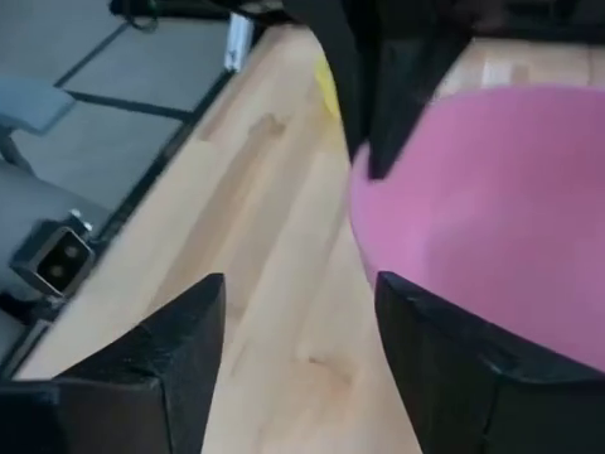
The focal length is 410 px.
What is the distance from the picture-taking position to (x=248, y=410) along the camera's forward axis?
0.861 feet

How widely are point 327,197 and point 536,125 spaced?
7.76 inches

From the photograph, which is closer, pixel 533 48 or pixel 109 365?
pixel 109 365

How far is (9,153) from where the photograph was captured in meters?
0.764

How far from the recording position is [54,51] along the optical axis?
7.793 ft

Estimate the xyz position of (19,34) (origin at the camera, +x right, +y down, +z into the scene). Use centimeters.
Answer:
(-188.6, -128.5, 257.8)

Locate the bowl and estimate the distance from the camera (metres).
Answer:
(526, 216), 0.193 metres

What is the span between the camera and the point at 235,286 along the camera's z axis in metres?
0.319

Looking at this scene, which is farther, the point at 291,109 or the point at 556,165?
the point at 291,109

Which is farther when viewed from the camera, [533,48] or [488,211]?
[533,48]

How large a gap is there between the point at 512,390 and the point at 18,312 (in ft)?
2.564

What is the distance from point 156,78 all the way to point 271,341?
2.105 m

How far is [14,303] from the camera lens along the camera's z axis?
63.4cm

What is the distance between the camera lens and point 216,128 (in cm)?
44.0

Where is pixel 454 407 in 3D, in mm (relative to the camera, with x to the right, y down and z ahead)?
(27, 32, 74)

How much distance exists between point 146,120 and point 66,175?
0.437 meters

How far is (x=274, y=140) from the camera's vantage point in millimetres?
419

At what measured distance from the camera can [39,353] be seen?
29.3 cm
